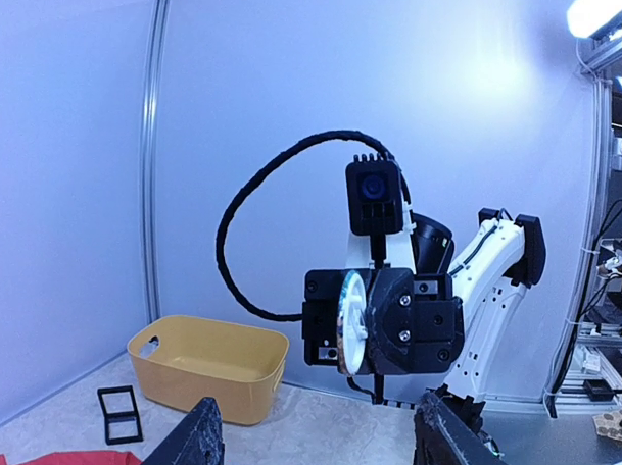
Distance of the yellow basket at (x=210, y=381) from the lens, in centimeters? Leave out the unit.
57.3
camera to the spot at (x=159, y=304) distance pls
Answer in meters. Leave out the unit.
0.940
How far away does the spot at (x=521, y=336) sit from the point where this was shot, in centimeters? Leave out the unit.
64.9
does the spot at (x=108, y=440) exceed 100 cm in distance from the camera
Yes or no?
No.
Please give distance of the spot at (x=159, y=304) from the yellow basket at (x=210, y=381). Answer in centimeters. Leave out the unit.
44.8
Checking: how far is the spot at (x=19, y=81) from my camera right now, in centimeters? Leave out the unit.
47.5
